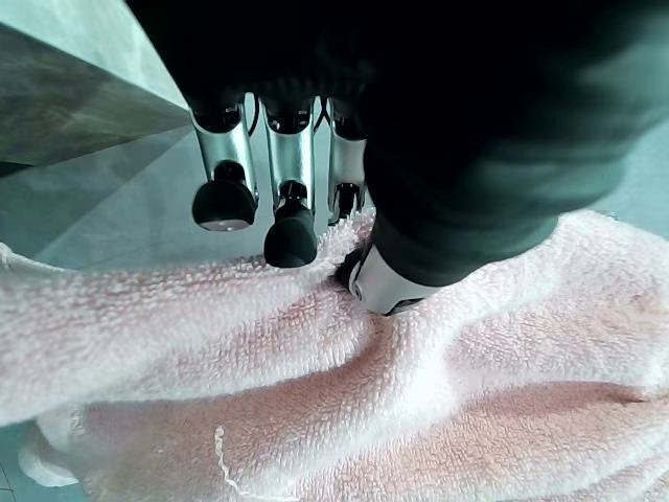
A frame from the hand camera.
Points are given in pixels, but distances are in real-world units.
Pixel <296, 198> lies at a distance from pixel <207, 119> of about 4.1 cm.
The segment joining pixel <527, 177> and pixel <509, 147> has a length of 0.6 cm.
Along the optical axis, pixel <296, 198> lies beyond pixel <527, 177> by 8.1 cm.
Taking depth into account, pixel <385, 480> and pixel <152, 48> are 24.5 cm apart.
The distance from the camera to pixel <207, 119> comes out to 11.4 cm.
